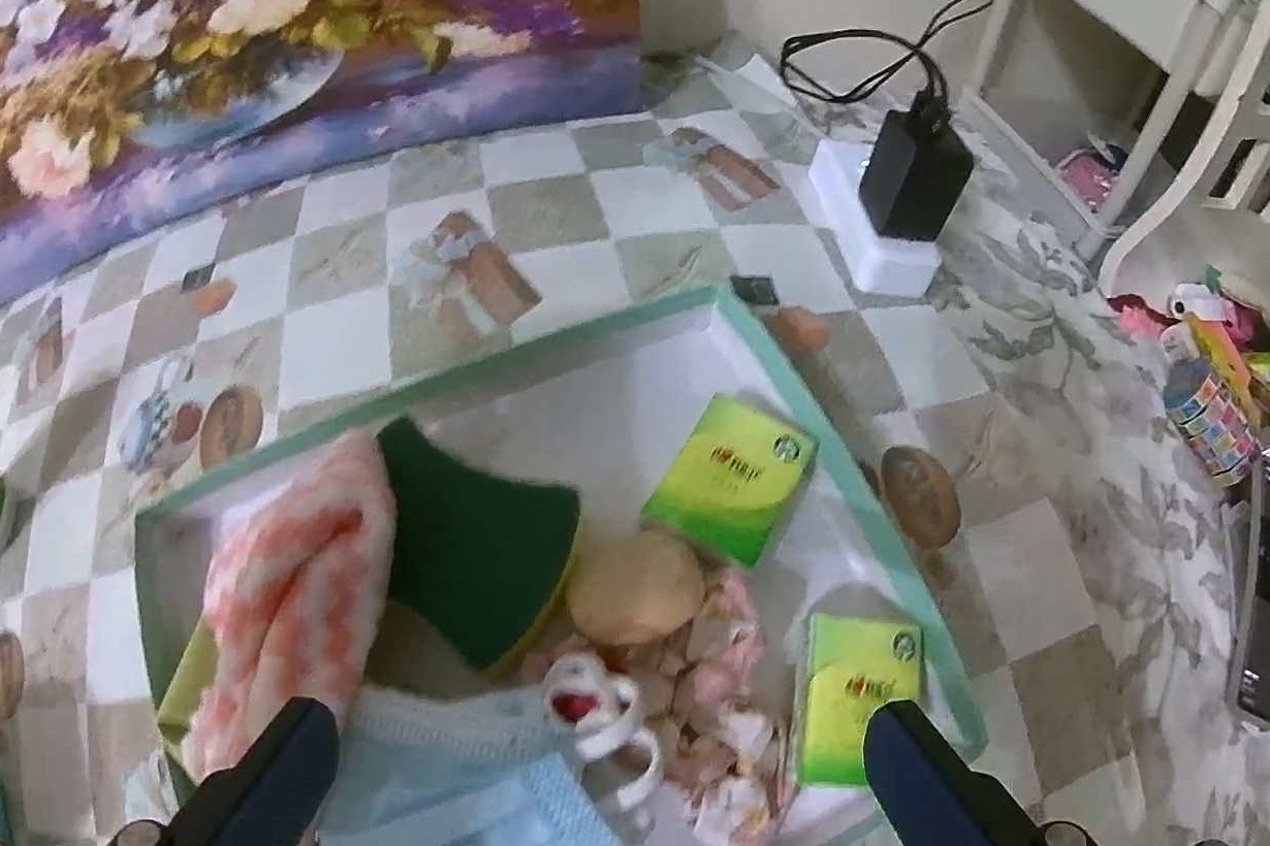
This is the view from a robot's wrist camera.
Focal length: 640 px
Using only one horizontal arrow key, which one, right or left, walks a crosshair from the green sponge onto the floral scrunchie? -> right
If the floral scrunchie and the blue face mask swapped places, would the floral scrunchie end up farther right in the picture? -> no
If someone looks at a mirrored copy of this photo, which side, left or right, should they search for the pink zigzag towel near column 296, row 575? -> right
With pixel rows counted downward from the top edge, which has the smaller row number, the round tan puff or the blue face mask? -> the round tan puff
